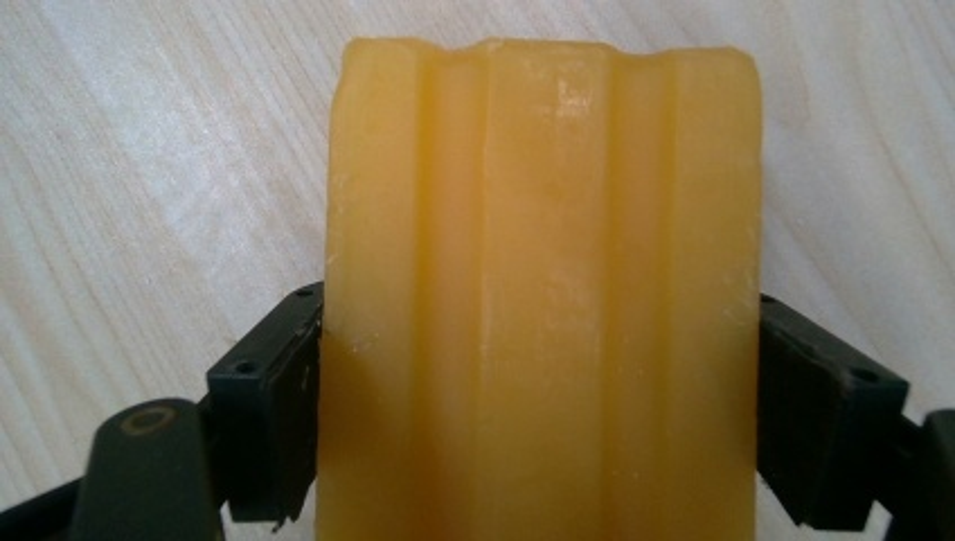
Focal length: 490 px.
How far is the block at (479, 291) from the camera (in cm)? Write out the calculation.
Physical size ≈ 6.7 cm
Edges: (325, 288), (758, 297)
Size in pixels = √((758 - 325)² + (297 - 288)²) = 433 px
Distance from the camera = focal length · physical size / size in pixels = 490 · 6.7 / 433 = 7.6 cm
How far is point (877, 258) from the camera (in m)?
0.114
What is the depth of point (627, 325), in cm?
7.5
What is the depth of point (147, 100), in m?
0.111
